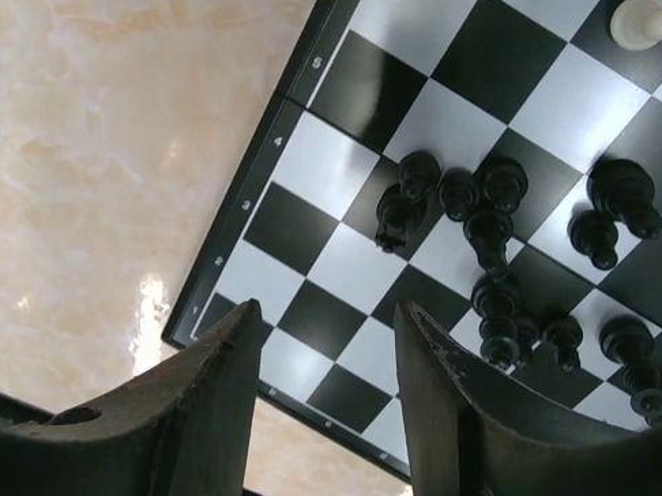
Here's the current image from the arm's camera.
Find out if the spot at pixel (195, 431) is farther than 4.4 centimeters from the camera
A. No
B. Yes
B

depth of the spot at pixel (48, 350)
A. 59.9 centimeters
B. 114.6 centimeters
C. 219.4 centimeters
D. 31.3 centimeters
D

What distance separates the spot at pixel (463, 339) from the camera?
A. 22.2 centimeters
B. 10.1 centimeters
A

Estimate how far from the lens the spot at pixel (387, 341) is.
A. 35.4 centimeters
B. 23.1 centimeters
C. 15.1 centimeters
B

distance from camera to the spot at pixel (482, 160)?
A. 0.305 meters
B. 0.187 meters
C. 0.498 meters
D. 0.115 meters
B

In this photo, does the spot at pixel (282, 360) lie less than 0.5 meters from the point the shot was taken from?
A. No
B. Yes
B

